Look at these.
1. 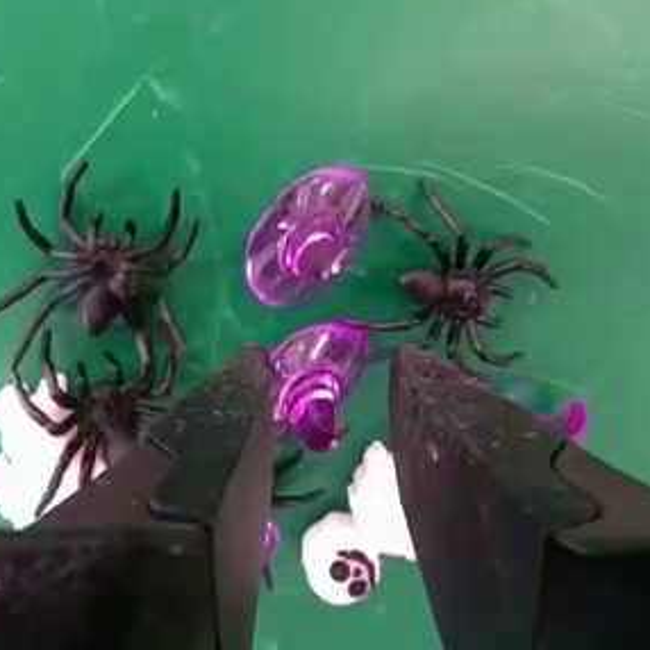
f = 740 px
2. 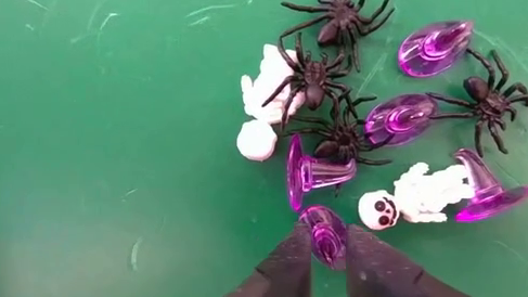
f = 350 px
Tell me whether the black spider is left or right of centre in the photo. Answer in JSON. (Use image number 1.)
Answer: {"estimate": "right"}
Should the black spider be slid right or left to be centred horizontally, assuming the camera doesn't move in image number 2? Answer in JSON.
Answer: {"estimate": "left"}
